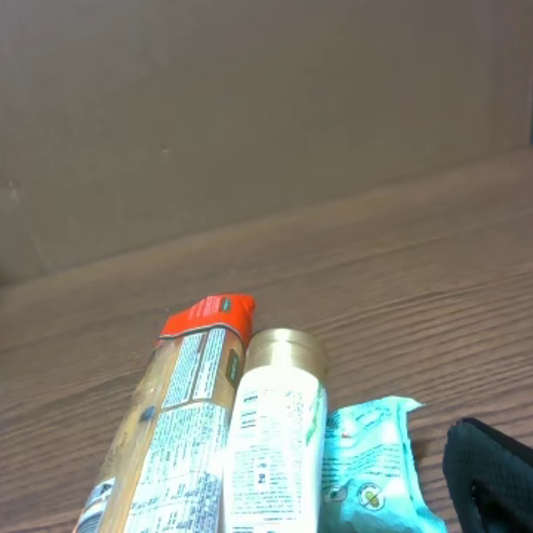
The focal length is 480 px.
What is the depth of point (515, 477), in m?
0.073
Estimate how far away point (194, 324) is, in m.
0.357
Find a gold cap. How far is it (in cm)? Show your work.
Position in the image: (283, 347)
Opposite edges: (248, 348), (326, 358)
Apparent size = √((326 − 248)² + (358 − 348)²) = 79 px
True size ≈ 4.4 cm
Depth = focal length × true size / apparent size = 480 × 4.4 / 79 = 26.7 cm
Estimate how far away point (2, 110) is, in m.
0.546
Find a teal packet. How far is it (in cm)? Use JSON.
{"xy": [375, 504], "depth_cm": 23.0}
